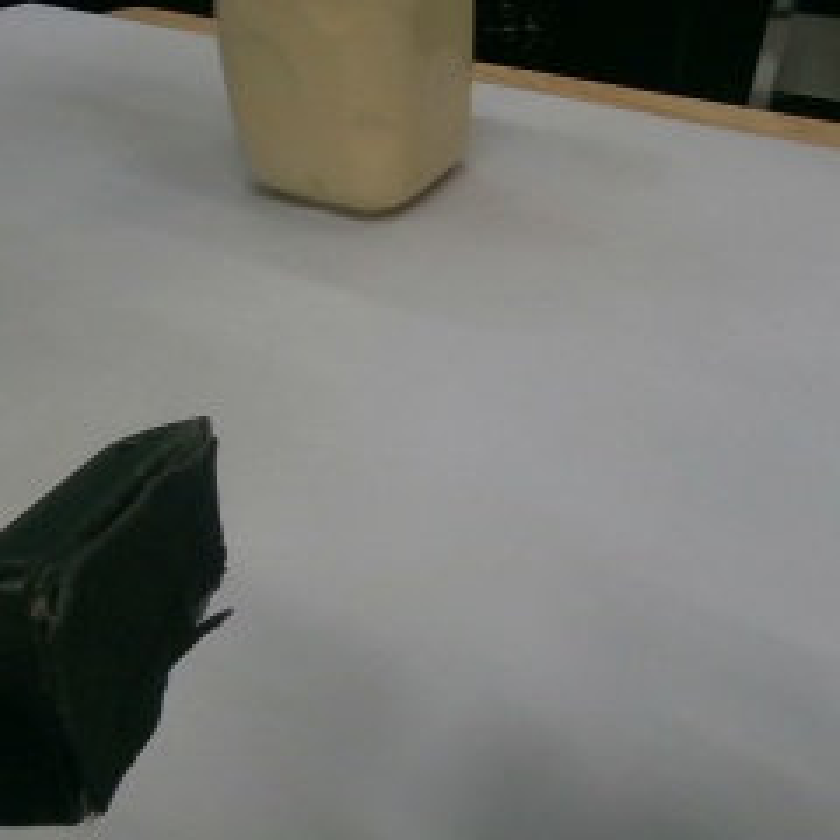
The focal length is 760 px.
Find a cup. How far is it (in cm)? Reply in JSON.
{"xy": [348, 96], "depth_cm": 27.6}
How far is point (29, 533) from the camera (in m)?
0.065
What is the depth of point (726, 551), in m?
0.184
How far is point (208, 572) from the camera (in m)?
0.086
